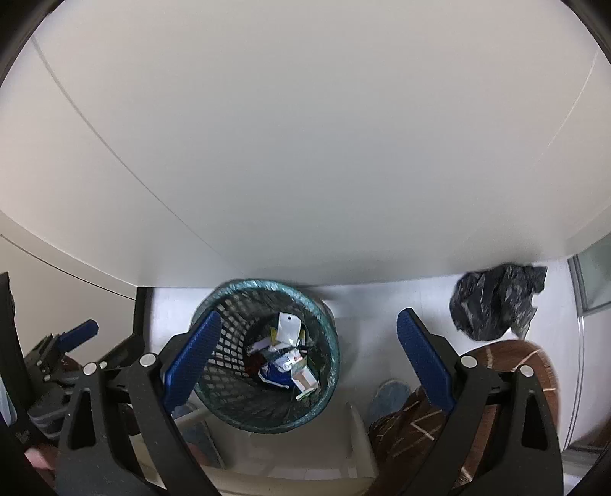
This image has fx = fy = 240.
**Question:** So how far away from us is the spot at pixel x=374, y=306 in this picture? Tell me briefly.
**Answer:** Looking through the camera, the spot at pixel x=374, y=306 is about 0.604 metres away.

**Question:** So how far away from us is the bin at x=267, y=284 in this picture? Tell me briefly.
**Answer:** Looking through the camera, the bin at x=267, y=284 is about 0.393 metres away.

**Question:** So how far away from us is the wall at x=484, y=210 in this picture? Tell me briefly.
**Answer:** Looking through the camera, the wall at x=484, y=210 is about 0.229 metres away.

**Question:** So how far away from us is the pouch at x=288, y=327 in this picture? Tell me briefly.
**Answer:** Looking through the camera, the pouch at x=288, y=327 is about 0.528 metres away.

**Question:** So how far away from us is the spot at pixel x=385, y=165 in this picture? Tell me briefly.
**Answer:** Looking through the camera, the spot at pixel x=385, y=165 is about 0.174 metres away.

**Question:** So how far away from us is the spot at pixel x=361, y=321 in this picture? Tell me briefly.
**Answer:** Looking through the camera, the spot at pixel x=361, y=321 is about 0.594 metres away.

